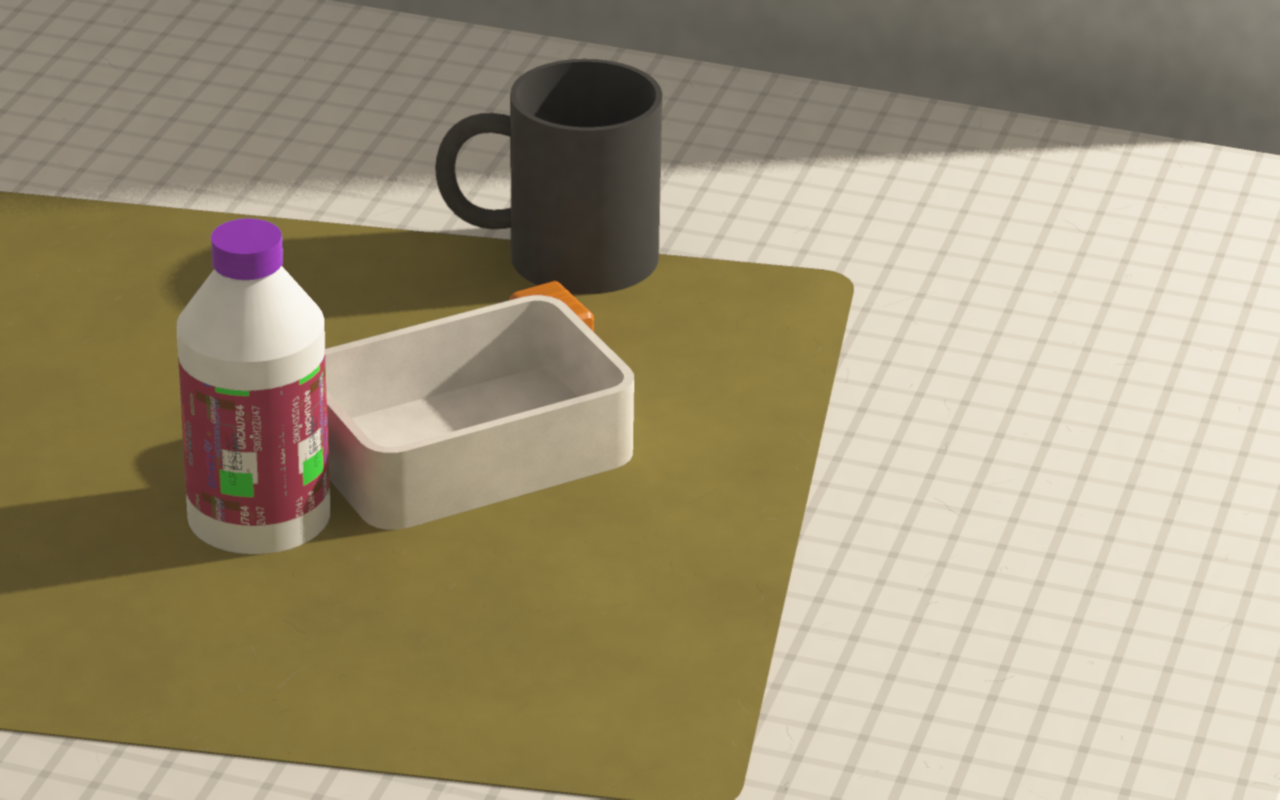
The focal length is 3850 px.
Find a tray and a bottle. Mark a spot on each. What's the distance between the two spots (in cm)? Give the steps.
Tray: at (474, 411), depth ≈ 178.4 cm
Bottle: at (253, 399), depth ≈ 164.6 cm
Offset across the image ≈ 8.9 cm
Depth offset = 178.4 - 164.6 = 13.8 cm
Total distance = sqrt(offset across the image^2 + depth offset^2) = sqrt(8.9^2 + 13.8^2) = 16.4 cm
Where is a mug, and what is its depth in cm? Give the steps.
Position in the image: (573, 174)
Edge pixels: (435, 173), (660, 178)
Size in pixels = sqrt((660 - 435)^2 + (178 - 173)^2) = 225 px
Real size ≈ 11.0 cm
Depth = focal length * real size / size in pixels = 3850 * 11.0 / 225 = 188.2 cm
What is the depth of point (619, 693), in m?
1.61
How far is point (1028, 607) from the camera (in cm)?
166.6
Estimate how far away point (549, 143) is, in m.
1.84
